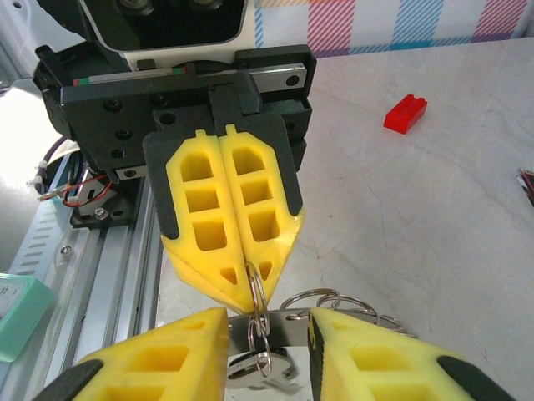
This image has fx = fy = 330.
If a text caption were centered exactly between the silver key seen at (x=244, y=373) and the small red block seen at (x=405, y=114), on which side of the caption would the small red block seen at (x=405, y=114) be: right or left?
right
Swiping the small red block seen at (x=405, y=114) away from the gripper: left or right, from the camera's view?
right
First claim: the small red block seen at (x=405, y=114) is closer to the camera than the silver key seen at (x=244, y=373). Second claim: the silver key seen at (x=244, y=373) is closer to the camera than the small red block seen at (x=405, y=114). Which should be accepted, the first claim or the second claim?
the second claim
